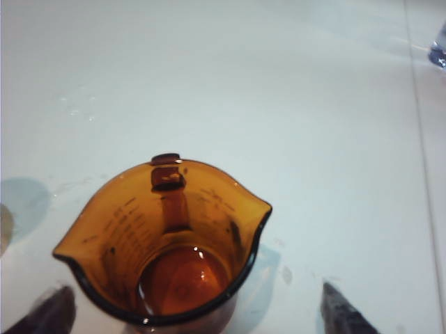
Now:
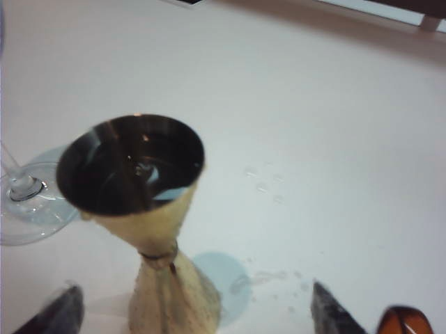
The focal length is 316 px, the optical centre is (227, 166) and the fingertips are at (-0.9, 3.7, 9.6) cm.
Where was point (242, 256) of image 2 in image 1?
[43, 175]
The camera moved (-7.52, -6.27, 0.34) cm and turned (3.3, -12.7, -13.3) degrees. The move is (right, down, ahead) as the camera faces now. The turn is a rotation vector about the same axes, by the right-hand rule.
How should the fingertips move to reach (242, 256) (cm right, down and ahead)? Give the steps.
In image 1: (43, 175)
Lens distortion: small
With the camera's turn undone = (43, 175) rotated by (-3.3, 12.7, 13.3) degrees = (127, 160)
Disparity in x = 127 - 242 = -115 px
Pixels from centre = 127 - 227 = -100 px
Depth = (focal length × move right - pixels from centre × move ahead) / disparity = (316 × (-7.52) - (-100) × 0.34) / (-115) = (-2376.32 - (-34)) / (-115) = -2342.32 / (-115) = 20.4 cm
Right of the camera = (x - centre x) × depth / focal length = (242 - 227) × 20.4 / 316 = 1.0 cm
Down from the camera = (y - centre y) × depth / focal length = (256 - 166) × 20.4 / 316 = 5.8 cm
From the fingertips = (right, down, depth) - fingertips = (1.0, 5.8, 20.4) - (-0.9, 3.7, 9.6) = (1.9, 2.1, 10.8) cm
Between the fingers? no
